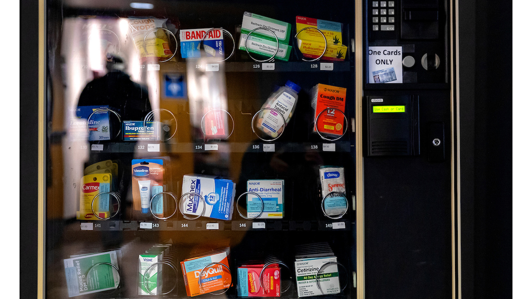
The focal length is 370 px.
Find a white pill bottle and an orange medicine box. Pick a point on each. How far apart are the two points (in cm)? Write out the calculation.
White pill bottle: at (279, 110), depth ≈ 84.4 cm
Orange medicine box: at (329, 109), depth ≈ 82.9 cm
Gap across the image ≈ 11.0 cm
Depth gap = 84.4 - 82.9 = 1.5 cm
Total distance = √(gap across the image² + depth gap²) = √(11.0² + 1.5²) = 11.1 cm
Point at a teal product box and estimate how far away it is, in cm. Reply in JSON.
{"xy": [93, 277], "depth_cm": 83.7}
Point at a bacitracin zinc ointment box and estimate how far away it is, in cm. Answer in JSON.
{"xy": [265, 36], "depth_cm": 83.9}
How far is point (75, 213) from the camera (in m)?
0.853
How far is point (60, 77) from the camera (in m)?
0.836
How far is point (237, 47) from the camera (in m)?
0.883
